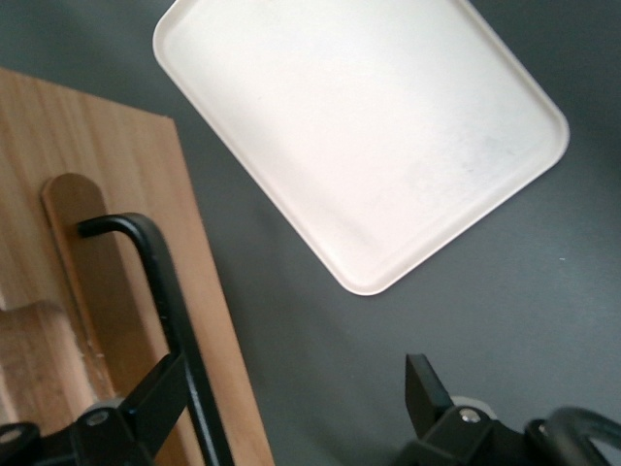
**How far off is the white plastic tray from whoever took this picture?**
approx. 0.39 metres

